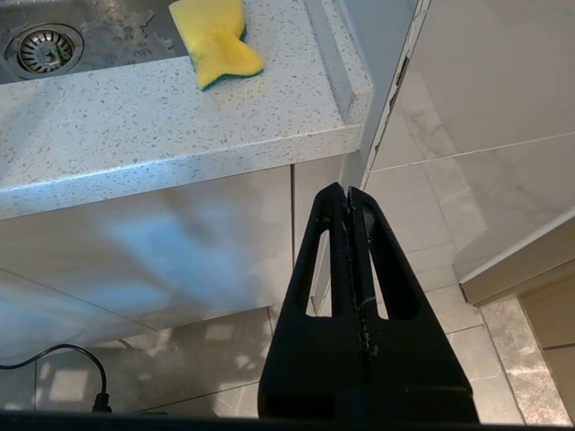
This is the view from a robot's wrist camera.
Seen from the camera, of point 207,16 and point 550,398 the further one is point 550,398.
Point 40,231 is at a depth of 414mm.
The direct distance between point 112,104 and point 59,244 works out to 206mm.
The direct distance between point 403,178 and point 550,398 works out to 891mm.
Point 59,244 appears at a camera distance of 453mm.
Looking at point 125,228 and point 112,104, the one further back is point 125,228.
